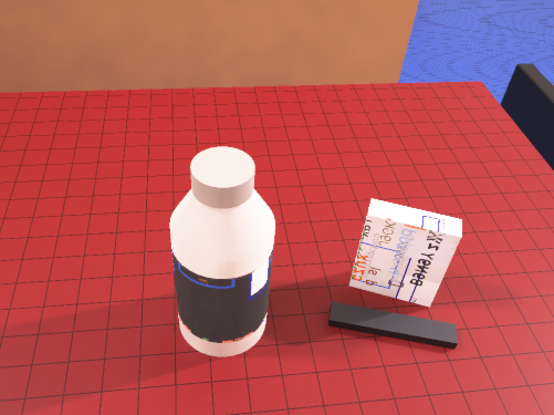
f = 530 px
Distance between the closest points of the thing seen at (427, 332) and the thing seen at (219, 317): 3.9 centimetres
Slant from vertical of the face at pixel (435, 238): 0 degrees
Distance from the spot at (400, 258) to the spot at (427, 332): 4.8 centimetres
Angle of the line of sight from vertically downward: 47 degrees
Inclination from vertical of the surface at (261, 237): 30 degrees
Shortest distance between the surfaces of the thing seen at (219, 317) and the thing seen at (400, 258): 6.0 centimetres
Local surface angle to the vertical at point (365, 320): 88 degrees
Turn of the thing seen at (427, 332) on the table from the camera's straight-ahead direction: 84 degrees
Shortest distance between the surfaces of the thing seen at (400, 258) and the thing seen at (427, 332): 1.4 centimetres
